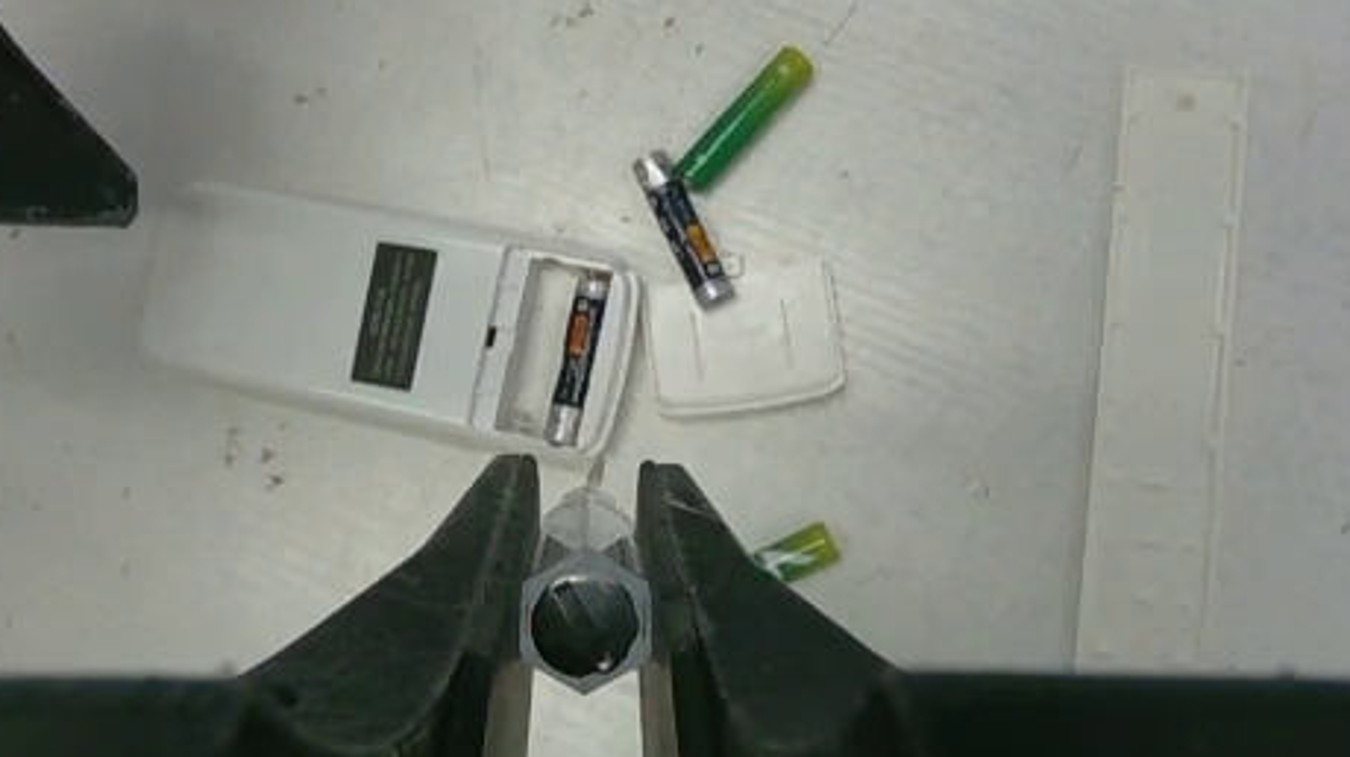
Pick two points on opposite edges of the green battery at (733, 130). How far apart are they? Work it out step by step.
True size ≈ 4.3 cm
Edge pixels: (686, 182), (804, 55)
Size in pixels = sqrt((804 - 686)^2 + (182 - 55)^2) = 173 px
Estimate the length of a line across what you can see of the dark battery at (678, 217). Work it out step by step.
True size ≈ 4.2 cm
Edge pixels: (649, 157), (721, 302)
Size in pixels = sqrt((721 - 649)^2 + (302 - 157)^2) = 162 px
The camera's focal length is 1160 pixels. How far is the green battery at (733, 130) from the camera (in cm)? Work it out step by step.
Distance = focal length * true size / size in pixels = 1160 * 4.3 / 173 = 28.8 cm
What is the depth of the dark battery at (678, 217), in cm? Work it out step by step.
Distance = focal length * true size / size in pixels = 1160 * 4.2 / 162 = 30.1 cm
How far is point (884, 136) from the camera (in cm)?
29.5
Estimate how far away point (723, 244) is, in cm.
30.0
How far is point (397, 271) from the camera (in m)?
0.30
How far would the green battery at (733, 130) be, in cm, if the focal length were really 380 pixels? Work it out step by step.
Distance = focal length * true size / size in pixels = 380 * 4.3 / 173 = 9.4 cm
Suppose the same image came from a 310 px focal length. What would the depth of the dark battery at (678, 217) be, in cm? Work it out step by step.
Distance = focal length * true size / size in pixels = 310 * 4.2 / 162 = 8.0 cm
